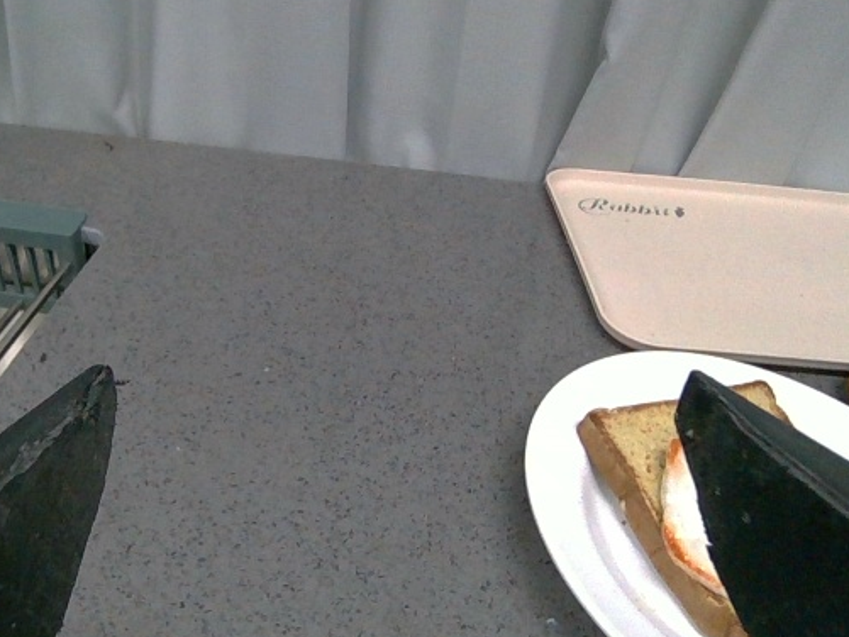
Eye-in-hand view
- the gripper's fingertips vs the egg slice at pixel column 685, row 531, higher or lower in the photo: Higher.
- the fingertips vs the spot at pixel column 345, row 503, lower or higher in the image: Higher.
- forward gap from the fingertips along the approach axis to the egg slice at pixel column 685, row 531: 5.1 inches.
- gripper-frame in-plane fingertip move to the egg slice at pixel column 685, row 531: 6.1 inches right, 7.5 inches down.
